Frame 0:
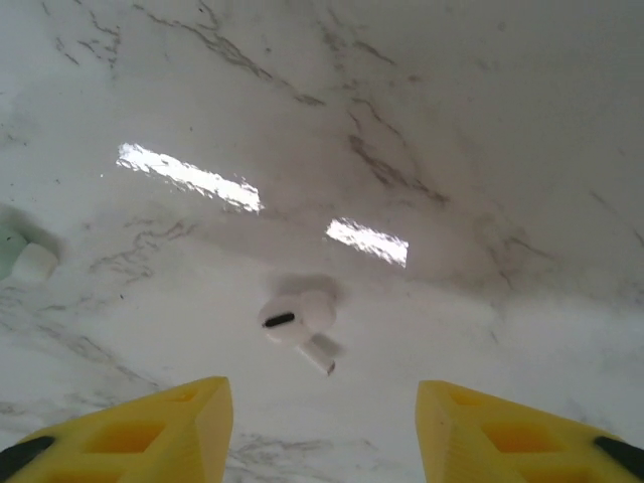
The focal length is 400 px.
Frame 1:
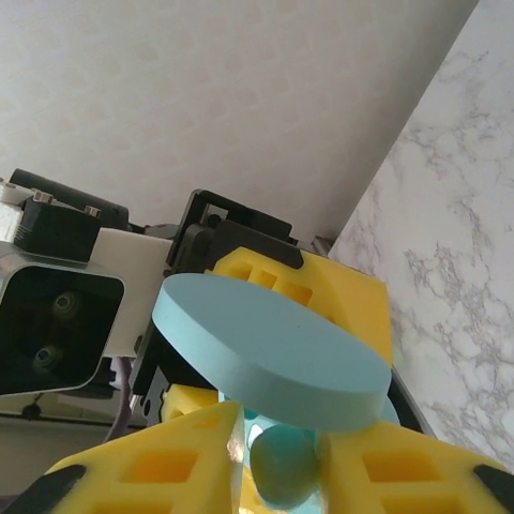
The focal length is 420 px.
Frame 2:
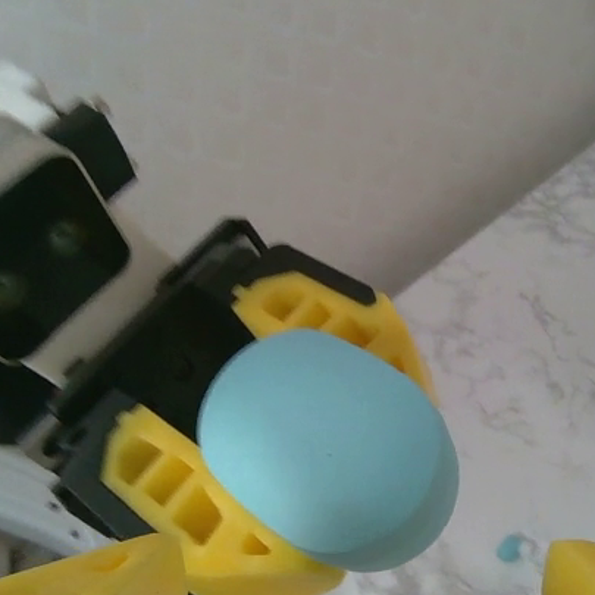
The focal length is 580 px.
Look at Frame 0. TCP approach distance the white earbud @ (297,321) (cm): 2
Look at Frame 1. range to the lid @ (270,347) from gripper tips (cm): 3
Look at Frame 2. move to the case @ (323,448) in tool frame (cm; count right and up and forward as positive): -1, 1, 2
